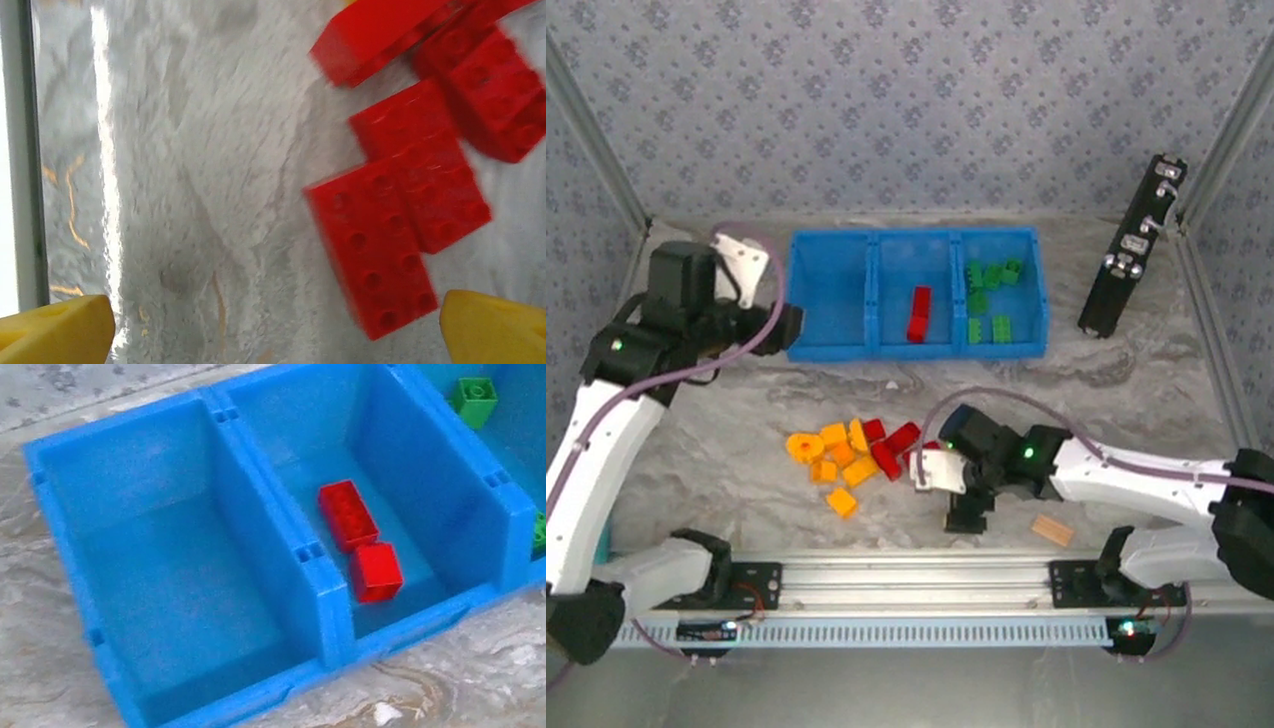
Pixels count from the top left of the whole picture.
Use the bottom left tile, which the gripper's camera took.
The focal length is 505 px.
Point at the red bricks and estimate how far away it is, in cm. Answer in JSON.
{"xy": [355, 541], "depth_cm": 43.6}
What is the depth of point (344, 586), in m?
0.323
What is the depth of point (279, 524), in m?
0.342
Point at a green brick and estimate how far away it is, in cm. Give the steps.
Pixel: (476, 400)
Endpoints: (452, 389), (494, 410)
Span in the image = √((494 − 452)² + (410 − 389)²) = 47 px
True span ≈ 4.5 cm
Depth = focal length × true span / span in the image = 505 × 4.5 / 47 = 48.4 cm
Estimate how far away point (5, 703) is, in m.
0.404
